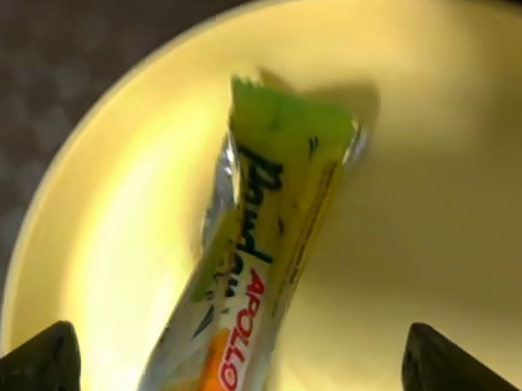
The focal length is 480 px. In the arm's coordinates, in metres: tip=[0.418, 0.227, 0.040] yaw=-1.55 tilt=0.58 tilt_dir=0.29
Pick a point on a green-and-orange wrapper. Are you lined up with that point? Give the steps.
Green-and-orange wrapper: pixel (262, 252)
Spot straight below the gripper: (250, 344)
Gap right in the picture ≈ 0.002 m
Gap up in the picture ≈ 0.023 m
Picture right, in the arm's axes = (cos(yaw), sin(yaw)) = (cos(-1.55), sin(-1.55)) = (0.021, -1.000)
Picture up, in the arm's axes = (-sin(yaw), cos(yaw)) = (1.000, 0.021)
Move = gap right × picture right + gap up × picture up = 0.002 × (0.021, -1.000) + 0.023 × (1.000, 0.021) = (0.023, -0.002) m
New position = tip + move = (0.418, 0.227) + (0.023, -0.002) = (0.441, 0.225) m
Length of the move = √(0.023² + (-0.002)²) = 0.023 m
Lined up (within 0.02 m)? 0.023 ≥ 0.02, so no
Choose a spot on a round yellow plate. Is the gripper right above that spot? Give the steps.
Round yellow plate: pixel (505, 193)
Spot straight below the gripper: (250, 344)
Gap right in the picture ≈ 0.067 m
Gap up in the picture ≈ 0.039 m
Picture right, in the arm's axes = (cos(yaw), sin(yaw)) = (cos(-1.55), sin(-1.55)) = (0.021, -1.000)
Picture up, in the arm's axes = (-sin(yaw), cos(yaw)) = (1.000, 0.021)
Move = gap right × picture right + gap up × picture up = 0.067 × (0.021, -1.000) + 0.039 × (1.000, 0.021) = (0.040, -0.066) m
New position = tip + move = (0.418, 0.227) + (0.040, -0.066) = (0.458, 0.161) m
Length of the move = √(0.040² + (-0.066)²) = 0.077 m
Lined up (within 0.02 m)? 0.077 ≥ 0.02, so no
